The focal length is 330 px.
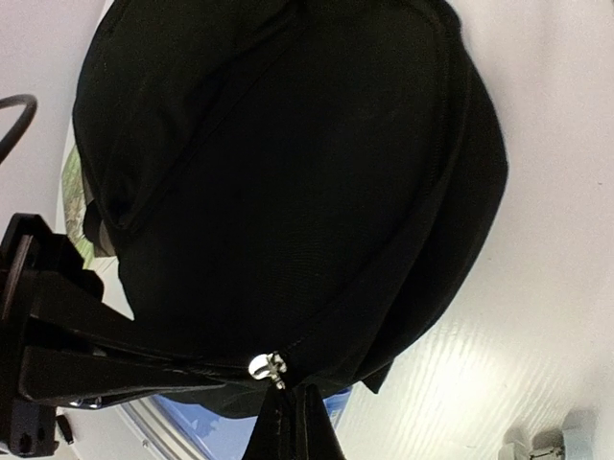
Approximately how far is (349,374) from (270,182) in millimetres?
111

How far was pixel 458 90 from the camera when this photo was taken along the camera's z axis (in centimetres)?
13.2

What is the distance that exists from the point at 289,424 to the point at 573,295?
0.493 ft

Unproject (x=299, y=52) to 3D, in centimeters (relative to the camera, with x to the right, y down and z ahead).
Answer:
(0.0, -10.3, 17.2)

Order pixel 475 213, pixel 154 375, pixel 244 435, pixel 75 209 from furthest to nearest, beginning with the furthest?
pixel 75 209
pixel 244 435
pixel 475 213
pixel 154 375

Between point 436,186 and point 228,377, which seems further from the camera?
point 436,186

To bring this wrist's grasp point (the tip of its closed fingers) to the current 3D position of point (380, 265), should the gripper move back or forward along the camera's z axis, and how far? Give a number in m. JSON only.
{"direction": "forward", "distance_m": 0.053}

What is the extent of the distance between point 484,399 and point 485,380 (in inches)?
0.46

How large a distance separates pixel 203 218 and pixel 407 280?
0.13m

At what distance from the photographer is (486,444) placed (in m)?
0.14

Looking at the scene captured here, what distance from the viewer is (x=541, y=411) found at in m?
0.13

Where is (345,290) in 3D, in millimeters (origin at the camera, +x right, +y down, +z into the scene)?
(22, 28, 153)

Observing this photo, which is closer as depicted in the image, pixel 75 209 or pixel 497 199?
pixel 497 199

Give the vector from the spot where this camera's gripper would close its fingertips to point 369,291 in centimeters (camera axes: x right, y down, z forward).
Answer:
(3.0, -2.3, 5.6)

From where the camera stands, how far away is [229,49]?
188mm

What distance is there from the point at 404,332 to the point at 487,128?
0.10 m

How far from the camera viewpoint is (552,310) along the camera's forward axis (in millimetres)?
131

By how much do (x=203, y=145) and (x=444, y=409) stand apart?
0.22m

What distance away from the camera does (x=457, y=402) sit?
0.16 m

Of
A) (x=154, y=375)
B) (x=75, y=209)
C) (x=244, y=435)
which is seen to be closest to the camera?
(x=154, y=375)

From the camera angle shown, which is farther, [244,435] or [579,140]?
[244,435]

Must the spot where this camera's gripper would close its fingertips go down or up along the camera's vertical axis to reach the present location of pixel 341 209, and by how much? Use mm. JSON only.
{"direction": "up", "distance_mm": 61}

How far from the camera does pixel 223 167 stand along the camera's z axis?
0.20 meters

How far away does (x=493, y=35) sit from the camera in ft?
0.46

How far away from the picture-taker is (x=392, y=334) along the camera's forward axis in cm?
15.2

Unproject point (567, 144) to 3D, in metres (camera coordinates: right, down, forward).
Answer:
(0.135, -0.043, 0.125)

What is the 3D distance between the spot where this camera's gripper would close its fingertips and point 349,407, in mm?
125
